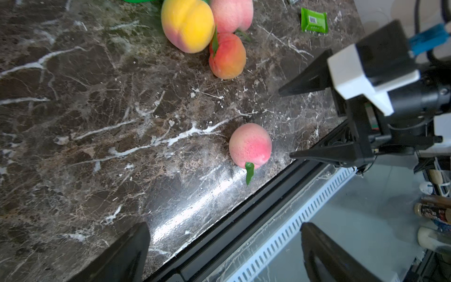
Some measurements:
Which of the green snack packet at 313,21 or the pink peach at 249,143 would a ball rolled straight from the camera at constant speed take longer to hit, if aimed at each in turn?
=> the green snack packet
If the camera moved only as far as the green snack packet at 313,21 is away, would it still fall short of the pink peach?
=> no
